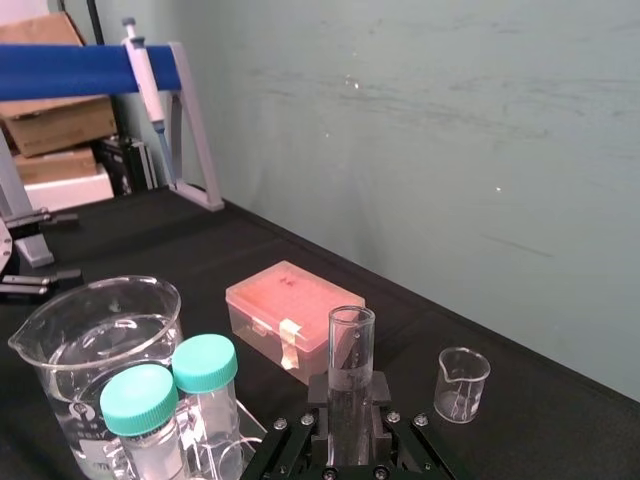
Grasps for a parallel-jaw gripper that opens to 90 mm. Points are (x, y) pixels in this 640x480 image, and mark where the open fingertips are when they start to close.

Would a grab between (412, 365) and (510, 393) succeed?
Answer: Yes

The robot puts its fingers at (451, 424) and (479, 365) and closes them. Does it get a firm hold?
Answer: Yes

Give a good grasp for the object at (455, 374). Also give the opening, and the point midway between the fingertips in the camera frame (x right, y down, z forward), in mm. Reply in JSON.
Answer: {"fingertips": [[422, 376], [496, 400]], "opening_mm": 60, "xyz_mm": [112, 118, 327]}

